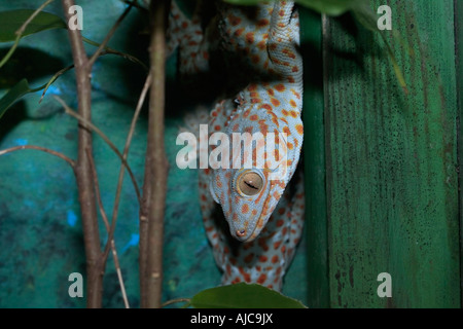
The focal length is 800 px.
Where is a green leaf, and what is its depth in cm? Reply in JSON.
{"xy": [243, 298], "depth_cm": 30.6}
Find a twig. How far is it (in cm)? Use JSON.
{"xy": [126, 149], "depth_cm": 31.1}
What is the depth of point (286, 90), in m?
0.459
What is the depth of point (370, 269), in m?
0.425
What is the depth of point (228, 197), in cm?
43.5
